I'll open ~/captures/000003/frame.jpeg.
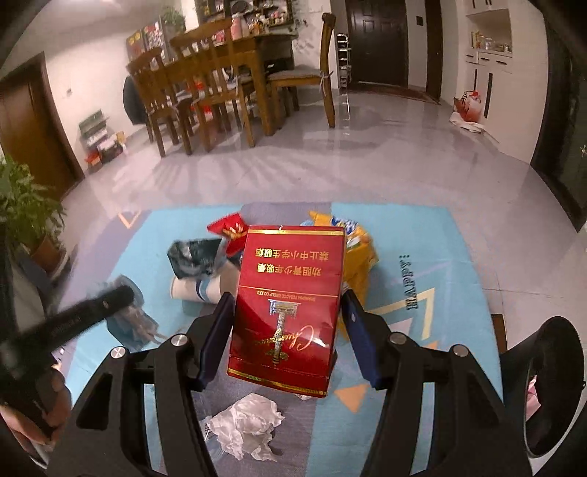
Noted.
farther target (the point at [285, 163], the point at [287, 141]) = The point at [287, 141].
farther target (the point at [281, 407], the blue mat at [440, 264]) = The blue mat at [440, 264].
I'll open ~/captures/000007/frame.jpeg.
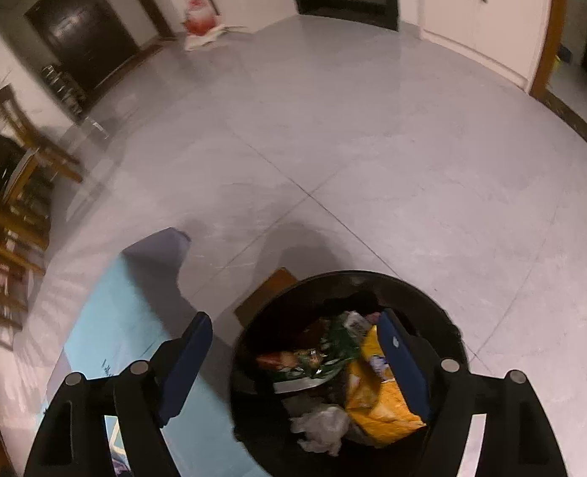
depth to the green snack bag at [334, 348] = 25.7 cm.
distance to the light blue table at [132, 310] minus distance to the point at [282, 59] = -79.9 cm.
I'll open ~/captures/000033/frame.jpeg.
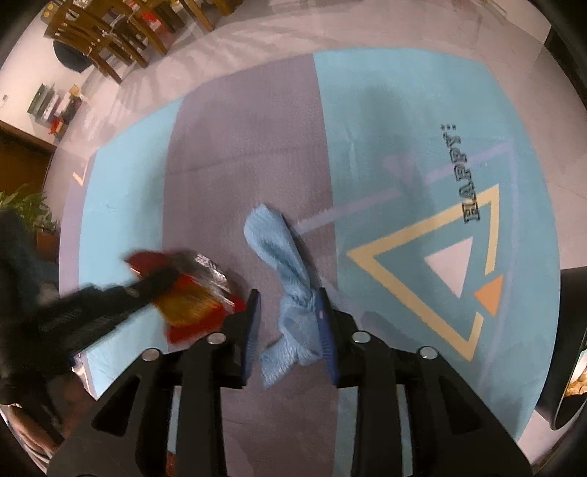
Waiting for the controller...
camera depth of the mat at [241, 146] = 19.8 cm.
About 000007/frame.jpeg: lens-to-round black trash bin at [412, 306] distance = 22.3 cm.
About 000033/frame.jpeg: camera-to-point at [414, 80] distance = 16.2 cm.
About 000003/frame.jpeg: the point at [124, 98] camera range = 155.5 cm.
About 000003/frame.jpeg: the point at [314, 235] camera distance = 11.2 cm.
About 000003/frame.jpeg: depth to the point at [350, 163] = 111.3 cm.
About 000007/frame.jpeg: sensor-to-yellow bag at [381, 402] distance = 17.7 cm.
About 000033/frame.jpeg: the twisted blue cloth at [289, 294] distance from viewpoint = 16.0 cm.
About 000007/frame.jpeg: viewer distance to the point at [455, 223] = 56.4 cm.
